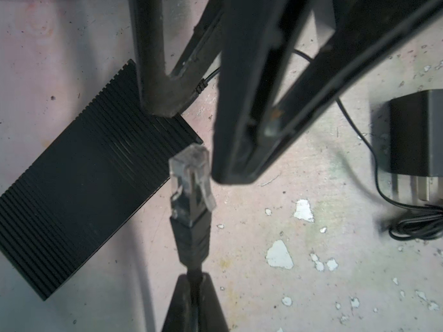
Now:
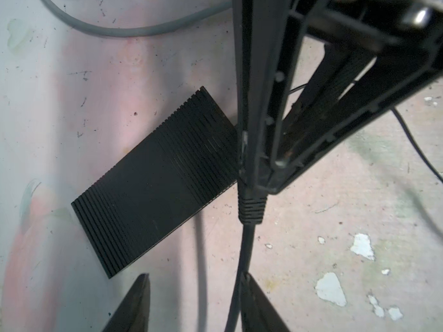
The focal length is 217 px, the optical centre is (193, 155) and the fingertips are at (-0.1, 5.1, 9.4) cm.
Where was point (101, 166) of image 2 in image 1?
[15, 167]
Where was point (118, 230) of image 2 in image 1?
[47, 242]
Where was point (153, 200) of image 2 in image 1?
[88, 200]
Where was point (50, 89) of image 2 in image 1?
out of view
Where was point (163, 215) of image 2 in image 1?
[101, 216]
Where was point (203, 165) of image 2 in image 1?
[141, 151]
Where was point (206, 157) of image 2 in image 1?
[144, 142]
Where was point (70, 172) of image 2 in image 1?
out of view
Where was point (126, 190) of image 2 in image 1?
[51, 193]
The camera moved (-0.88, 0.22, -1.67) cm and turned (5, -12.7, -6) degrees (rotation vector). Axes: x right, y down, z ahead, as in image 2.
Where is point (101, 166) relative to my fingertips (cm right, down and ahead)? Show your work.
In image 1: (15, 167)
Lens distortion: small
Corrected for the turn = (15, 167) rotated by (-5, 12.7, 6) degrees = (82, 169)
Disparity in x = 82 - 101 = -19 px
Pixels from centre = 82 - 193 = -111 px
Depth = (focal length * move right - pixels from centre * move ahead) / disparity = (217 * (-0.88) - (-111) * (-1.67)) / (-19) = (-190.96 - 185.37) / (-19) = -376.33 / (-19) = 19.8 cm
Right of the camera = (x - centre x) * depth / focal length = (101 - 193) * 19.8 / 217 = -8.4 cm
Down from the camera = (y - centre y) * depth / focal length = (166 - 155) * 19.8 / 217 = 1.0 cm
Offset = (right, down, depth) - fingertips = (-8.4, 1.0, 19.8) - (-0.1, 5.1, 9.4) = (-8.3, -4.1, 10.4) cm
If I closed now, would that point be between the fingertips? no
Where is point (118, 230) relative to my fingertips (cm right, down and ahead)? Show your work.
In image 1: (47, 242)
Lens distortion: small
Corrected for the turn = (47, 242) rotated by (-5, 12.7, 6) degrees = (97, 241)
Disparity in x = 97 - 118 = -21 px
Pixels from centre = 97 - 193 = -96 px
Depth = (focal length * move right - pixels from centre * move ahead) / disparity = (217 * (-0.88) - (-96) * (-1.67)) / (-21) = (-190.96 - 160.32) / (-21) = -351.28 / (-21) = 16.7 cm
Right of the camera ~ -5.7 cm
Down from the camera ~ 5.3 cm
Offset = (right, down, depth) - fingertips = (-5.7, 5.3, 16.7) - (-0.1, 5.1, 9.4) = (-5.6, 0.2, 7.3) cm
If I closed now, would that point be between the fingertips? no
